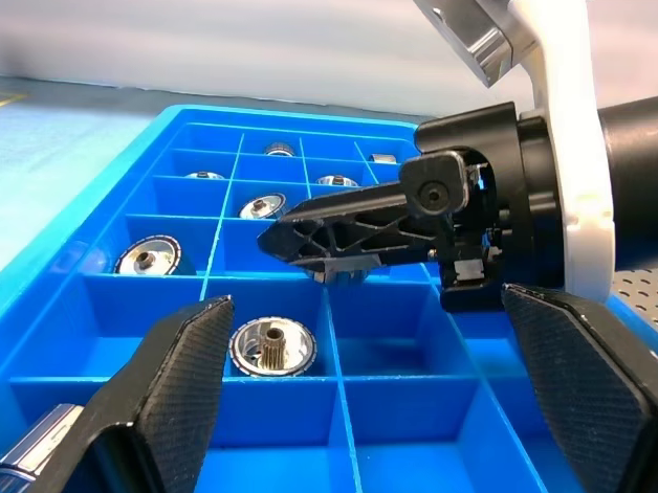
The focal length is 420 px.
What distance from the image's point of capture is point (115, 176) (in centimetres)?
21.2

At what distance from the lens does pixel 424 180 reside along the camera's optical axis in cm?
11.2

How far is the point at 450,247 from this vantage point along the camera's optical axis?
0.127m

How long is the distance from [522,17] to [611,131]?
3.8cm

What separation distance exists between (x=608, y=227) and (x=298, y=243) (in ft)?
0.330

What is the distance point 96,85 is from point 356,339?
57.6 centimetres

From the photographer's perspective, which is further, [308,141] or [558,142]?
[308,141]

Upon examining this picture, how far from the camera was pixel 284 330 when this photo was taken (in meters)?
0.167

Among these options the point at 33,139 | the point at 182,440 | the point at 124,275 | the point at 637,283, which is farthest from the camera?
the point at 33,139

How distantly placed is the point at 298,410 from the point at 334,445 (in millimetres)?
17

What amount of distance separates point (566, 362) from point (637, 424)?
0.70 inches

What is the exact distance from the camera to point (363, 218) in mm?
139

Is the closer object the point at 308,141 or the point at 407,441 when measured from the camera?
the point at 407,441

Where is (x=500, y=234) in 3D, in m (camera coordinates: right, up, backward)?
(0.048, 0.003, -0.116)

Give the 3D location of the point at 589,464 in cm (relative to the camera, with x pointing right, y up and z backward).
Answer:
(4.5, -3.8, -7.0)

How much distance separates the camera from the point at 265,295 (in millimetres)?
183

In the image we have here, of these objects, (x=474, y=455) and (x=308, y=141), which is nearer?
(x=474, y=455)

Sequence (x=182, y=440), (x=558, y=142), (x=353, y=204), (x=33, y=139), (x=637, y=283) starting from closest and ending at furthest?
(x=182, y=440)
(x=558, y=142)
(x=353, y=204)
(x=637, y=283)
(x=33, y=139)

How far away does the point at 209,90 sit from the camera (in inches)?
23.53

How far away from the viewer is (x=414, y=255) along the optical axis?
138 millimetres

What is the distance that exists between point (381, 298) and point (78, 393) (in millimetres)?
124

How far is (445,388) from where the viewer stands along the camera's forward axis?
0.479 feet

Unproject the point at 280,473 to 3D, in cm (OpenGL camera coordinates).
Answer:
(-1.7, -7.8, -14.0)
